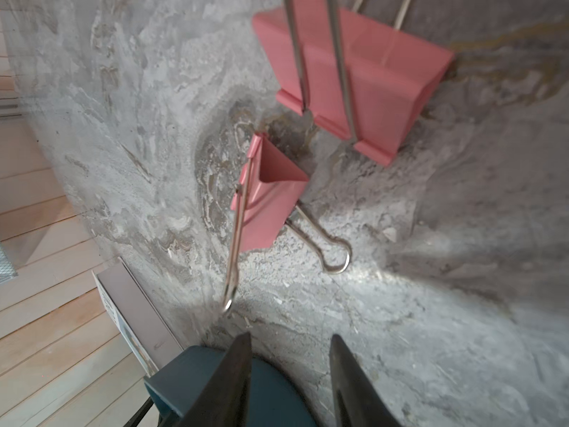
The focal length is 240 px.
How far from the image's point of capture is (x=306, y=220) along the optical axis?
0.384ft

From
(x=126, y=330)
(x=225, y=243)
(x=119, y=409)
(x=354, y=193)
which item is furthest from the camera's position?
(x=119, y=409)

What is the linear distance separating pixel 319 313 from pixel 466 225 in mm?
91

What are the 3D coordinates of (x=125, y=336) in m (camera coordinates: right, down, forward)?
(-0.309, 0.224, 0.476)

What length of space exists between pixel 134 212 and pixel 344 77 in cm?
29.8

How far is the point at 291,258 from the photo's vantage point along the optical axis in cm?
13.7

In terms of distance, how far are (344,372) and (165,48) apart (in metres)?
0.17

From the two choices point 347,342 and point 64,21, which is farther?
point 64,21

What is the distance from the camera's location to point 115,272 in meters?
0.42

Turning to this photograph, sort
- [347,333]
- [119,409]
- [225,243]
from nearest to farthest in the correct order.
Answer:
[347,333] < [225,243] < [119,409]

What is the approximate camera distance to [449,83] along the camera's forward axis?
0.215 ft

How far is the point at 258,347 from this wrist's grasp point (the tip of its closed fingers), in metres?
0.13

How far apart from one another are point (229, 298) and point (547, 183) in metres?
0.20

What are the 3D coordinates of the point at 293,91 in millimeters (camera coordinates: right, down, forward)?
(3, -42, 87)

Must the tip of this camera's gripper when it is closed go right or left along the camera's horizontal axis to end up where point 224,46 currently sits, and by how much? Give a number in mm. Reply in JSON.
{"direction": "left", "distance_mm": 31}

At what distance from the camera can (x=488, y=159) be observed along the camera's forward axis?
0.07 m

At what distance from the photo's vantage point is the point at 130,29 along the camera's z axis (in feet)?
0.51

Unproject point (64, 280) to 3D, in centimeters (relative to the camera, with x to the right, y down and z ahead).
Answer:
(-53.5, 15.2, 59.7)

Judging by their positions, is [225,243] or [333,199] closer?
[333,199]

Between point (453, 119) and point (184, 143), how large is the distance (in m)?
0.15

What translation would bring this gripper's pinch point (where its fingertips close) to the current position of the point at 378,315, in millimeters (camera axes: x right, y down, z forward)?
(42, -4, 17)

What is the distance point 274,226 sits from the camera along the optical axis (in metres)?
0.12

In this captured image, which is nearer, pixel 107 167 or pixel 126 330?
pixel 107 167

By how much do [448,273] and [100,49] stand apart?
0.880 feet

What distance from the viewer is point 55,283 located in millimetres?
586

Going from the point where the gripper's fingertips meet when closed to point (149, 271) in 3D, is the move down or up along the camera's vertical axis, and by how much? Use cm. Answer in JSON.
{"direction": "down", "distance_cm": 2.6}

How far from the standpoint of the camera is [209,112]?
5.32 inches
